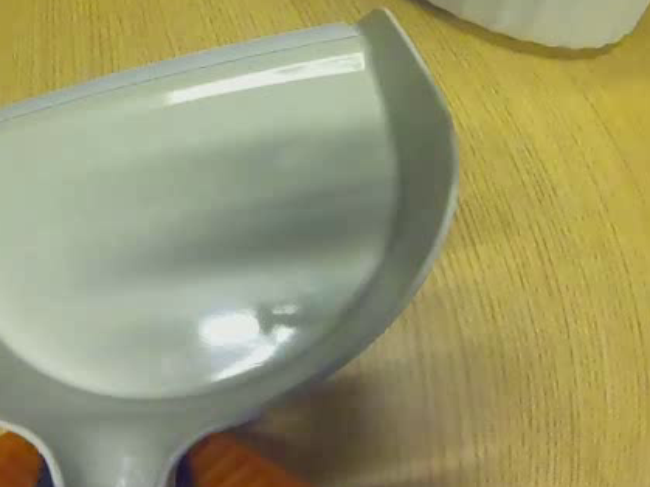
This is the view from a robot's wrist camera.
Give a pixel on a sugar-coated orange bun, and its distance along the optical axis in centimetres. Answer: Not in this picture.
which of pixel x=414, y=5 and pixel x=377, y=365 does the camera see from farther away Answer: Pixel x=414, y=5.
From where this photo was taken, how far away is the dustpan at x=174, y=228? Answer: 15.5 cm.
